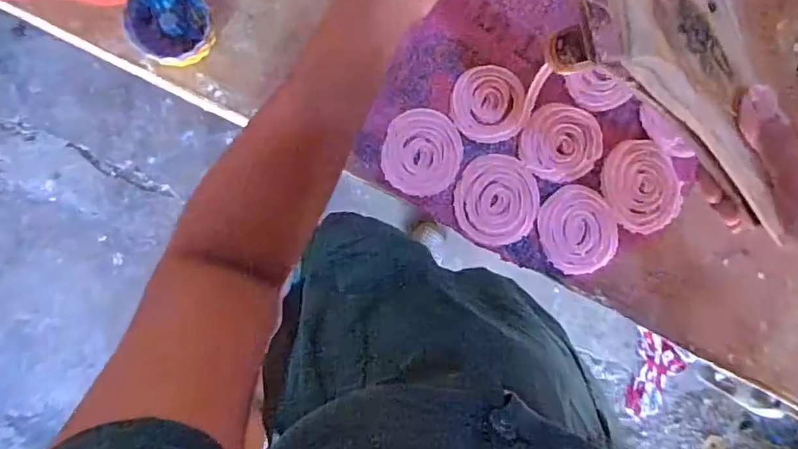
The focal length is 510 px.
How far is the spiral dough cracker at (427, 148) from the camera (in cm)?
45.0
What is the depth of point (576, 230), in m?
0.455
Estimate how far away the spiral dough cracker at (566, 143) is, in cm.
46.1
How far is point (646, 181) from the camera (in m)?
0.463
